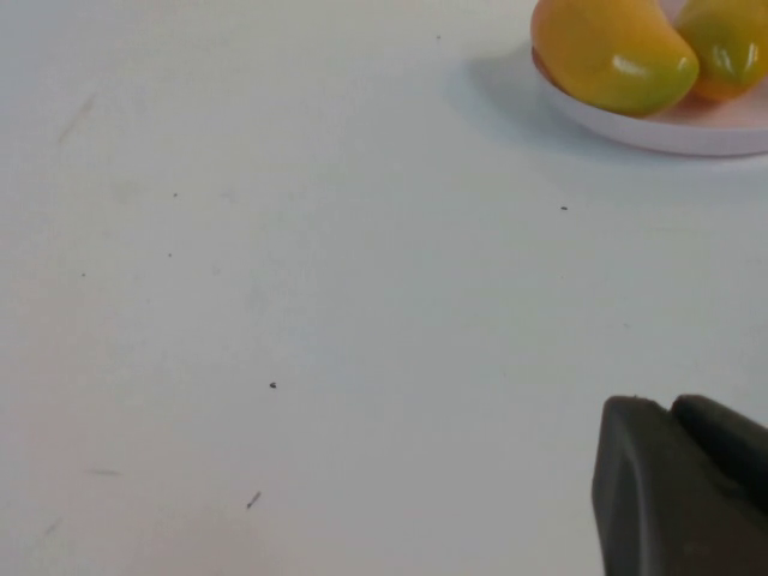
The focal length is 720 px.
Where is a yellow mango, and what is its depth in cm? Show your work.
Pixel: (615, 53)
Edge pixels: (539, 58), (696, 58)
Size in pixels = 696 - 539 = 157 px
Real size ≈ 7.2 cm
Depth = focal length × real size / size in pixels = 720 × 7.2 / 157 = 33.0 cm
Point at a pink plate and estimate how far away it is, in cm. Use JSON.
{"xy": [687, 135], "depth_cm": 32.4}
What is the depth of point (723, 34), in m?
0.339
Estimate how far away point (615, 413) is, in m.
0.105
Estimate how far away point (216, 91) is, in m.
0.412
